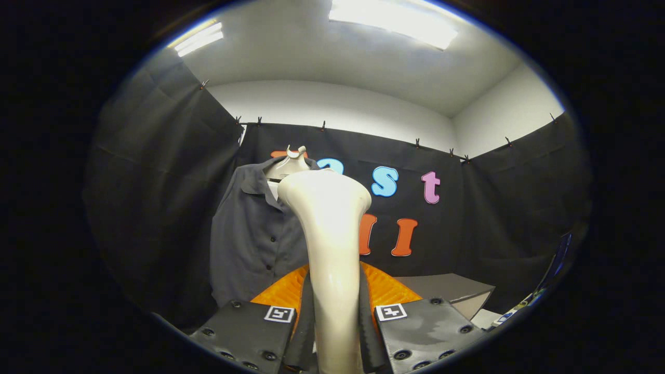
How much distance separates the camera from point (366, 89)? 2319 millimetres.
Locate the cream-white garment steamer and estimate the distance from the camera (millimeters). (332, 244), 112 millimetres
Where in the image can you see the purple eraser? I'd need a view that shows the purple eraser, and this one doesn't.
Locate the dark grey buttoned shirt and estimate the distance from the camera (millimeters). (254, 234), 435 millimetres
